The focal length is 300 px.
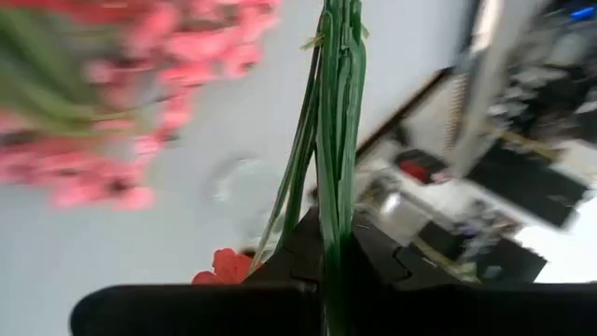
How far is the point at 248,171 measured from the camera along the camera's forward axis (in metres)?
0.35

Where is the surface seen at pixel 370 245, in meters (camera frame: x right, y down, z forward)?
(0.017, 0.019, 0.075)

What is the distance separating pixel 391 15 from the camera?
39.8 centimetres

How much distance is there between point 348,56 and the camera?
0.303 feet

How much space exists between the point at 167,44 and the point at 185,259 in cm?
25.1

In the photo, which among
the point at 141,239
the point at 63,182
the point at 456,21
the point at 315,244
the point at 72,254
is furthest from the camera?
the point at 456,21

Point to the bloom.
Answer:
[224, 266]

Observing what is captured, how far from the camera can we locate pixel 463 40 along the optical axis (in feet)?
2.13

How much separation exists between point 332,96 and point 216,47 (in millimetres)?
159

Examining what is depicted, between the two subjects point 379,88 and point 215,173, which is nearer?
point 215,173

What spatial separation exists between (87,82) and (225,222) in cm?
22.6

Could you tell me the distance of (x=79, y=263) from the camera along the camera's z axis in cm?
25.3

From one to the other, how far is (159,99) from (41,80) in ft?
0.22

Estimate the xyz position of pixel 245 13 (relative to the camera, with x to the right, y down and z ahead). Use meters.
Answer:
(-0.042, -0.117, 0.225)

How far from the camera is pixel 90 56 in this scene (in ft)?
0.59

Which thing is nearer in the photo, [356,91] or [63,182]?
[356,91]

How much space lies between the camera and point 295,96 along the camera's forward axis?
0.34 metres

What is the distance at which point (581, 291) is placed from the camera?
0.04m
